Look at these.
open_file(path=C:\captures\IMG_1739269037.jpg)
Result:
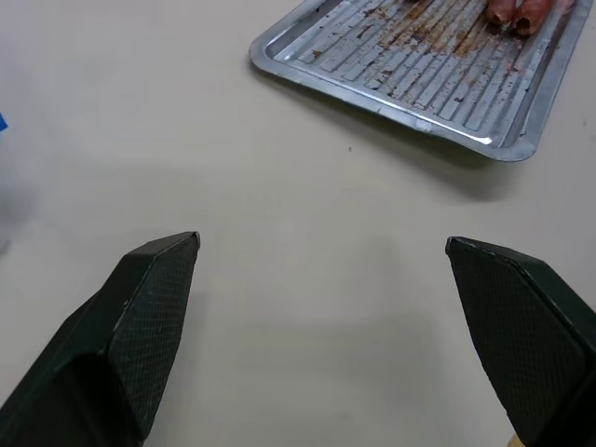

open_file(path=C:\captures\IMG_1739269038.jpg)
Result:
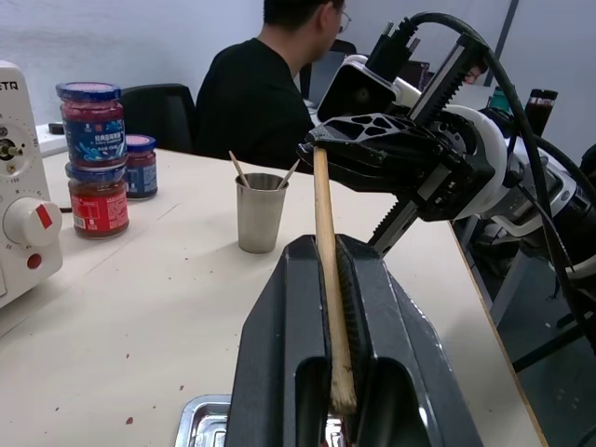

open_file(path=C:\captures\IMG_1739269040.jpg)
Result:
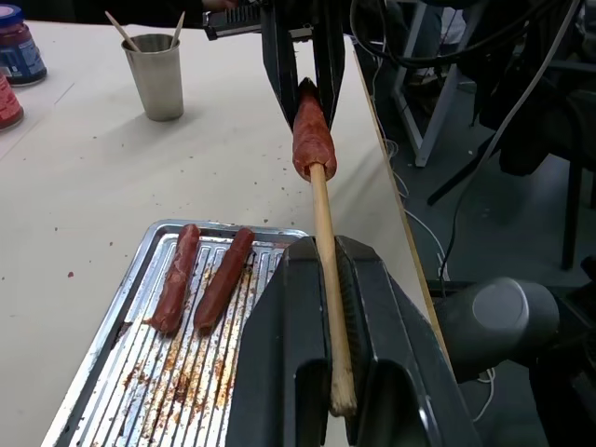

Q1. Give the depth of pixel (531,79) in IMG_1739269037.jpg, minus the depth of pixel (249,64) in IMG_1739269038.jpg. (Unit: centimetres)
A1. -72 centimetres

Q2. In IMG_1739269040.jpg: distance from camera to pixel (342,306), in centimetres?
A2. 8 centimetres

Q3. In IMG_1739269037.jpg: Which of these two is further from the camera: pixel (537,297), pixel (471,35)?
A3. pixel (471,35)

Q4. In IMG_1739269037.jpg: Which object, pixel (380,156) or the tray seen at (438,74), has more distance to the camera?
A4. the tray seen at (438,74)

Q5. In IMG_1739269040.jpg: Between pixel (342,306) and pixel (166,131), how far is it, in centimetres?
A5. 43 centimetres

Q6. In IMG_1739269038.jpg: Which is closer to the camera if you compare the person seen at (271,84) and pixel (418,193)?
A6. pixel (418,193)

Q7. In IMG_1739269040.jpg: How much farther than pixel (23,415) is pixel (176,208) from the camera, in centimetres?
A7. 13 centimetres

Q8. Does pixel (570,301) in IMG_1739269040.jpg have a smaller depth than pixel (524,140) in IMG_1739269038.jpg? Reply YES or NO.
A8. NO

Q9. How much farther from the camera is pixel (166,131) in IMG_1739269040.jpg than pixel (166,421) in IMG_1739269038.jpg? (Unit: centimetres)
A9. 20 centimetres

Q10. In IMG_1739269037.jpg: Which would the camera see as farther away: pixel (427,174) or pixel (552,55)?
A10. pixel (552,55)

